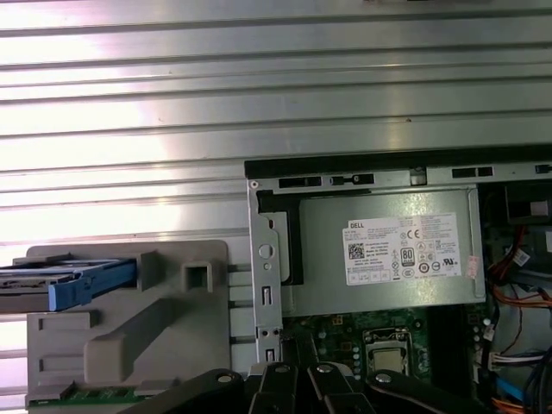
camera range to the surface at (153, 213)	378 millimetres.
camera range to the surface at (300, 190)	215 millimetres.
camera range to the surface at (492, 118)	391 millimetres.
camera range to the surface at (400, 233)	224 millimetres.
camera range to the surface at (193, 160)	381 millimetres.
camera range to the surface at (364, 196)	224 millimetres.
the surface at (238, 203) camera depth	380 millimetres.
